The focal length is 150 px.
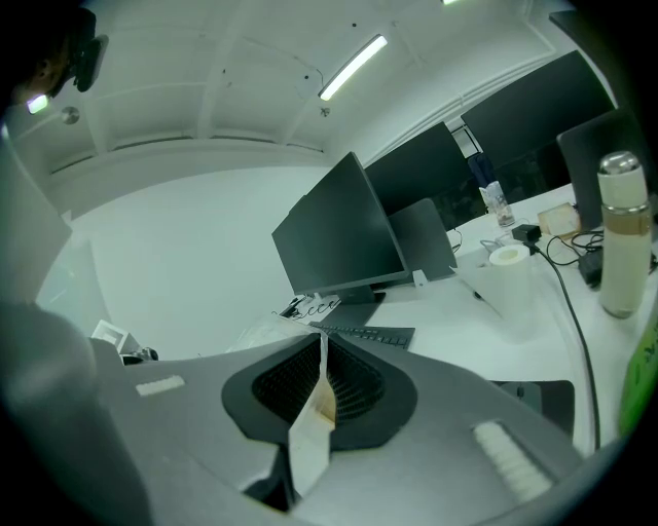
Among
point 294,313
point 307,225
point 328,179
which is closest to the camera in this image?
point 328,179

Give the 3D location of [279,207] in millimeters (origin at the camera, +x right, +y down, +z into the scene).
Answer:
(-657, -712, 1941)

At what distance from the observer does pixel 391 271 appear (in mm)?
343

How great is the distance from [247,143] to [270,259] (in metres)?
1.980

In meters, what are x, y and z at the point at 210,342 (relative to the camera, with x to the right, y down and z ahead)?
(-1.056, 0.730, 1.092)

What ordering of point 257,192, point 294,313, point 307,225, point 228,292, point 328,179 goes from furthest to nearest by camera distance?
point 257,192
point 228,292
point 294,313
point 307,225
point 328,179

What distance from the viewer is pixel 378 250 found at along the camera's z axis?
350 millimetres

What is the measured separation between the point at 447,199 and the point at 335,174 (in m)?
0.416

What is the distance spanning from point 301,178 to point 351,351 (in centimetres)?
272.3

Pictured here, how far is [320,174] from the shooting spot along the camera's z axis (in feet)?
8.797

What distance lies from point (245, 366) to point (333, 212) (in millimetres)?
395

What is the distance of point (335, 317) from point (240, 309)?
3.950 ft

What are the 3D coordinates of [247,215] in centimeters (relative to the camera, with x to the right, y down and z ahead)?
(-94.7, -53.0, 164.7)

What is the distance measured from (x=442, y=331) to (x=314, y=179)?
279.6 centimetres

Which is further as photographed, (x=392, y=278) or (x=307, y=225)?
(x=307, y=225)

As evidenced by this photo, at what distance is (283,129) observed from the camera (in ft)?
7.506

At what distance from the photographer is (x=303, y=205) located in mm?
485

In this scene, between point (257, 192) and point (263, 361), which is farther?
point (257, 192)

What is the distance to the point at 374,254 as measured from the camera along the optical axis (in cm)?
36.0

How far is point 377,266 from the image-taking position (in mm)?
364

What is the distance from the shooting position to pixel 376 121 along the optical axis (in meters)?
2.070

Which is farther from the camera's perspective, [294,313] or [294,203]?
[294,203]

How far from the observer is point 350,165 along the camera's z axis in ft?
1.081
